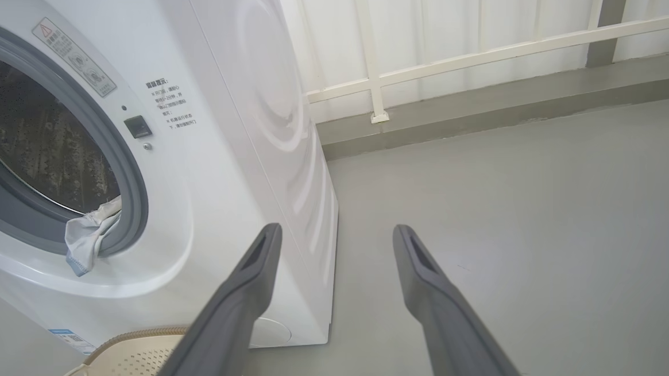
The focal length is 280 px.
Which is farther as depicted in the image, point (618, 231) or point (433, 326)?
point (618, 231)

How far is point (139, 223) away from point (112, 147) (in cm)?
11.4

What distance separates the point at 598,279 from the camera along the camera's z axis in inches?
19.83

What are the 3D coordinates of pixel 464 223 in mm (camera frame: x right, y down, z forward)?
(325, 89, 708)

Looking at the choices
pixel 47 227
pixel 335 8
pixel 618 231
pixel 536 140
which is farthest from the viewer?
pixel 335 8

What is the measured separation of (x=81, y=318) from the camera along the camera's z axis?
1.629 ft

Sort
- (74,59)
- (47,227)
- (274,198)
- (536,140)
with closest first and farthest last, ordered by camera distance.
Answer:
(74,59) → (274,198) → (47,227) → (536,140)

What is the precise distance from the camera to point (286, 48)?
22.40 inches

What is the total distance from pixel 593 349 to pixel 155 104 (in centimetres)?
68.0

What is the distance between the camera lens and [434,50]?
1.11 m

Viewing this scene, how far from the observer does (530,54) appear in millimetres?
1059

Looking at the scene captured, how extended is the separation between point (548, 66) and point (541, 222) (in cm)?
87.0

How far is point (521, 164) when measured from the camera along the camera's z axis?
84.9cm

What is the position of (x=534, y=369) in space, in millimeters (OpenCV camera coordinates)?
(310, 281, 410)

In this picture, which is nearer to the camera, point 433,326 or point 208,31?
point 433,326

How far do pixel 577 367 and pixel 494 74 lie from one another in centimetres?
114.2

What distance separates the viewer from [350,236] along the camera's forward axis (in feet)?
2.51

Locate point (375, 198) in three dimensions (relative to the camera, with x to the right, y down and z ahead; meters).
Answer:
(0.126, 0.033, 0.886)

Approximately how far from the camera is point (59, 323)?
0.51 meters

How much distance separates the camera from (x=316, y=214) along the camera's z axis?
0.59 meters

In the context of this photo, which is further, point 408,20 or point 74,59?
point 408,20

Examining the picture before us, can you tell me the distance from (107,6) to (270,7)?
33.8cm

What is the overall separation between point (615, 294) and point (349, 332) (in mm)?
482
